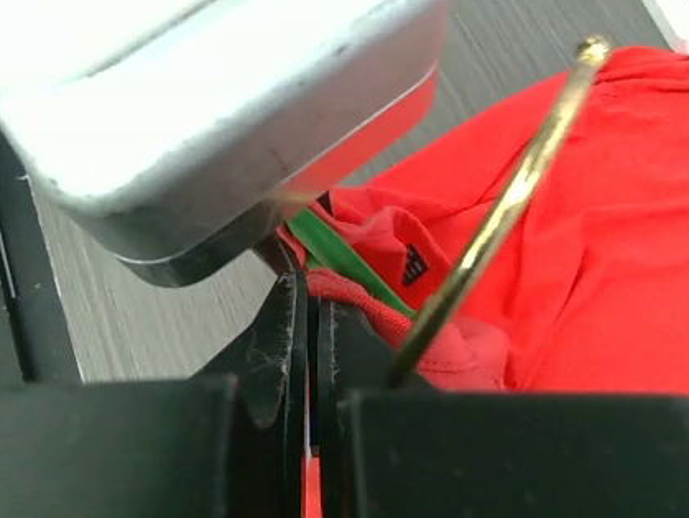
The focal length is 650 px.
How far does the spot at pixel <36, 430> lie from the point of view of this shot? 0.034 m.
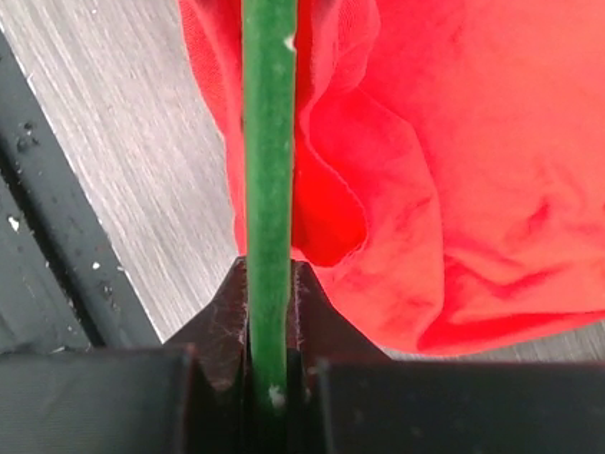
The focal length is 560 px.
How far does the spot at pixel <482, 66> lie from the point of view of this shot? 0.362 m.
